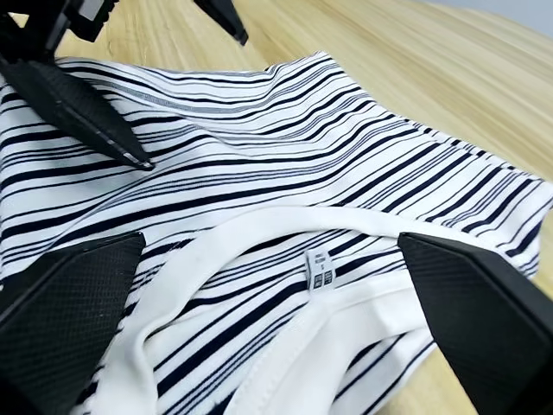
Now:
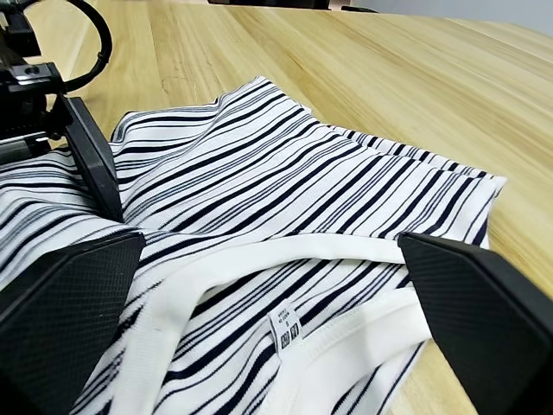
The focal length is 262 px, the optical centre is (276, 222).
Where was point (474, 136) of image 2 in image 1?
[444, 116]
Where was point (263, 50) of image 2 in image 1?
hidden
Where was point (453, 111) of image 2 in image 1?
[425, 91]
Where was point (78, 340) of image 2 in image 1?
on the gripper
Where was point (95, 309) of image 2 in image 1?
on the gripper
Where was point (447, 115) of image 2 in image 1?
[418, 94]
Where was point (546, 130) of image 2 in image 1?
[516, 114]
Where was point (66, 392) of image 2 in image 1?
on the gripper
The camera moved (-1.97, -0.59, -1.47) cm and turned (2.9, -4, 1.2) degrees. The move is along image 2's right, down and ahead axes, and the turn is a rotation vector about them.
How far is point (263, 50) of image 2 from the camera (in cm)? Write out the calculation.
Match in image 1: hidden, so can't triangulate
Estimated depth ~ 35.9 cm
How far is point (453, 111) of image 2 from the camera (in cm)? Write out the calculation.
Match in image 1: (425, 91)
Lens distortion: small
Corrected for the turn = (425, 91) rotated by (-2.9, 4, -1.2) degrees = (443, 99)
Disparity in y = 99 - 111 = -12 px
Pixels from centre = 99 - 222 = -123 px
Depth = (focal length * move down - pixels from centre * move ahead) / disparity = (262 * (-0.59) - (-123) * (-1.47)) / (-12) = (-154.58 - 180.81) / (-12) = -335.39 / (-12) = 27.9 cm
